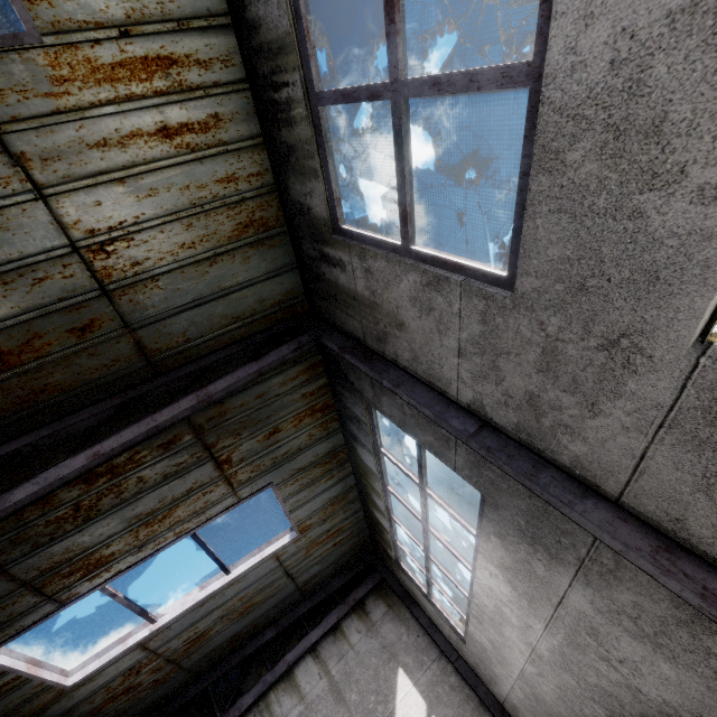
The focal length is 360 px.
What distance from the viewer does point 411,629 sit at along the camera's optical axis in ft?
28.1

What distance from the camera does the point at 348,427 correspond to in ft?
20.9

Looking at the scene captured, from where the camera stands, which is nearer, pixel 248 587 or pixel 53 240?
pixel 53 240

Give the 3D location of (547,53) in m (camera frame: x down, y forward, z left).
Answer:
(-1.33, 1.56, -0.82)

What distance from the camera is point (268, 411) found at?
567cm

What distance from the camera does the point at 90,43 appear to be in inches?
114

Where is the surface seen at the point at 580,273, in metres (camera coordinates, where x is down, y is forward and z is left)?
(-0.45, 1.91, -1.18)

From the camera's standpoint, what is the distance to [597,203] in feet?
5.54

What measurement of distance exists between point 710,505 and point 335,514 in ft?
23.5

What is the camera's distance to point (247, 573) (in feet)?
24.2

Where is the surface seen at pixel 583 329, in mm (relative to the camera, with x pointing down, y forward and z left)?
(-163, 2045, -1281)

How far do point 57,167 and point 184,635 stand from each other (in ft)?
27.5

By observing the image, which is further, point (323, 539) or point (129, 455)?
point (323, 539)

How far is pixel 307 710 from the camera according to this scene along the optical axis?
7.73m

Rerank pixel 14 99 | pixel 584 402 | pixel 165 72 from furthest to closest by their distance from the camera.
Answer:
pixel 165 72 > pixel 14 99 > pixel 584 402

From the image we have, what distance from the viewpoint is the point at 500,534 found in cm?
394

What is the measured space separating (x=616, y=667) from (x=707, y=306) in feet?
12.4

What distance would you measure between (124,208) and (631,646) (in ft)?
20.0

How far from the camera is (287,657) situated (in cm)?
838

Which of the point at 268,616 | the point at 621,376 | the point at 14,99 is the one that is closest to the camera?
the point at 621,376

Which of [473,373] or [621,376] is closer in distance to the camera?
[621,376]

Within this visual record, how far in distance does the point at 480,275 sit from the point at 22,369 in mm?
4513

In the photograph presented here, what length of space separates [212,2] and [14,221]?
2.59 m
